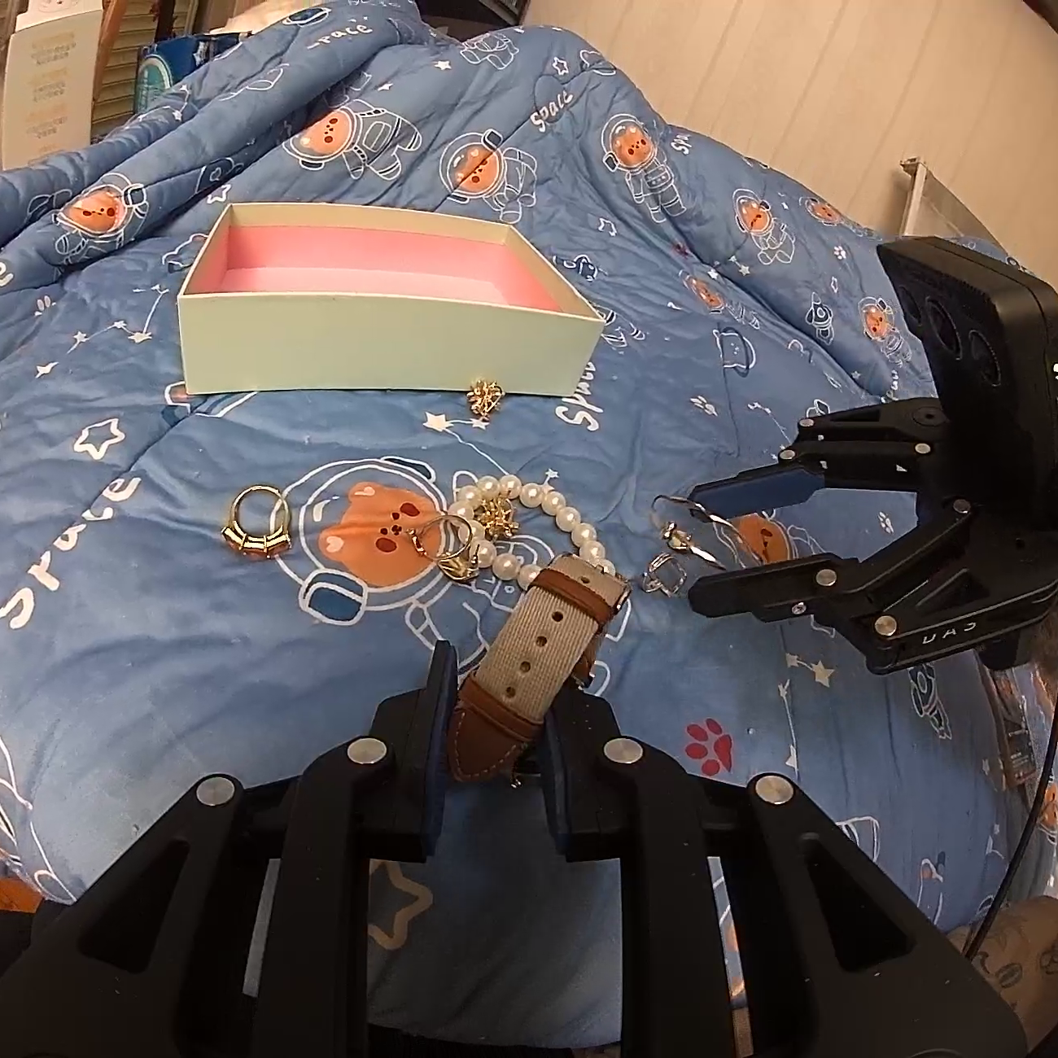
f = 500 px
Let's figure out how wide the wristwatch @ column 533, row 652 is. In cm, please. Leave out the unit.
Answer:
1.7
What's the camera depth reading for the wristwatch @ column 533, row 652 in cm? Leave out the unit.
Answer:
9.6
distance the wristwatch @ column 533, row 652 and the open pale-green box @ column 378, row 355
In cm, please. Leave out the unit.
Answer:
16.2
